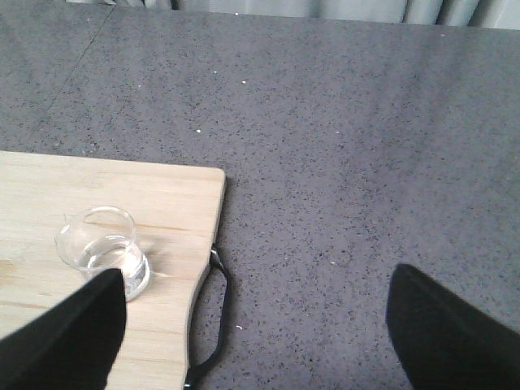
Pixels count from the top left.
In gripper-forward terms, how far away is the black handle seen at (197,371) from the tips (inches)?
It's 4.4 inches.

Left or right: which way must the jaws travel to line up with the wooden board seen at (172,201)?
I'd say left.

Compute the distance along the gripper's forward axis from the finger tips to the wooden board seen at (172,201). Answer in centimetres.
23.1 centimetres from the fingertips.

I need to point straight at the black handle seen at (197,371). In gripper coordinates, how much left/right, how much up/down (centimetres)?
In the gripper's frame, pointing the fingers straight at the black handle seen at (197,371) calls for a shift of 4.3 centimetres left and 14.1 centimetres down.

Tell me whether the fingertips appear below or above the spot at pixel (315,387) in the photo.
In the photo, the fingertips are above the spot at pixel (315,387).

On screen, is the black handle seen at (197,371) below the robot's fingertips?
Yes.

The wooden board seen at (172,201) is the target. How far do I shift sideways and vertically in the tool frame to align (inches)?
The gripper should go 3.1 inches left and 2.6 inches down.

